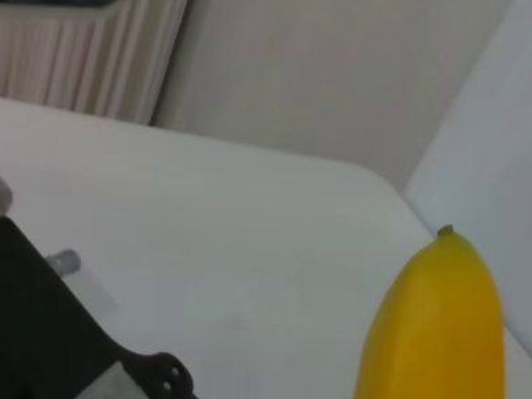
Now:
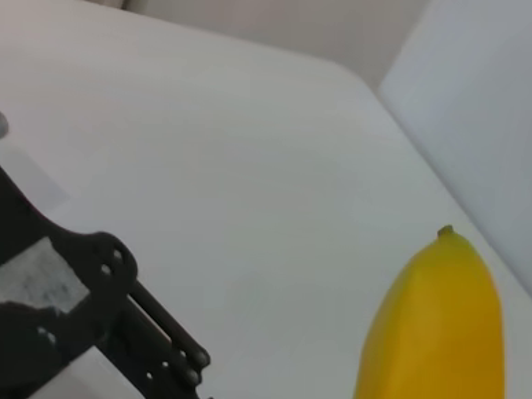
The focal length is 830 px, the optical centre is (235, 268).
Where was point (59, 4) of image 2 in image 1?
[107, 129]
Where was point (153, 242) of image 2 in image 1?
[199, 350]
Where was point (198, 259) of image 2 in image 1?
[240, 364]
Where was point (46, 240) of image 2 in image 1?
[118, 363]
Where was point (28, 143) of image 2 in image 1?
[87, 265]
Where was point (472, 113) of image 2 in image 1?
[488, 214]
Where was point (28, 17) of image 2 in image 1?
[82, 148]
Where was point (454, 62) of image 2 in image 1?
[469, 168]
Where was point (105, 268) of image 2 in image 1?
[166, 385]
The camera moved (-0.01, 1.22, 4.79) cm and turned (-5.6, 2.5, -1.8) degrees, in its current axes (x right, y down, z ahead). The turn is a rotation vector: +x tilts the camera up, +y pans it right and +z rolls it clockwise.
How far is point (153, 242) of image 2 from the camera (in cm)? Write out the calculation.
Same point in image 1: (199, 350)
Lens distortion: small
Without the rotation = (199, 350) rotated by (5.6, -2.5, 1.8) degrees = (162, 267)
Parallax in y = 267 - 242 = 25 px
Pixels from centre = 267 - 268 = -1 px
Depth = (focal length · move down - pixels from centre · move ahead) / parallax = (830 · 1.22 - (-1) · 4.79) / 25 = (1012.6 - (-4.79)) / 25 = 1017.39 / 25 = 40.7 cm
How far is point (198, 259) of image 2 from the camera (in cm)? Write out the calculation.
Same point in image 1: (240, 364)
Lens distortion: small
Without the rotation = (240, 364) rotated by (5.6, -2.5, 1.8) degrees = (202, 282)
Parallax in y = 282 - 259 = 23 px
Pixels from centre = 282 - 268 = 14 px
Depth = (focal length · move down - pixels from centre · move ahead) / parallax = (830 · 1.22 - 14 · 4.79) / 23 = (1012.6 - 67.06) / 23 = 945.54 / 23 = 41.1 cm
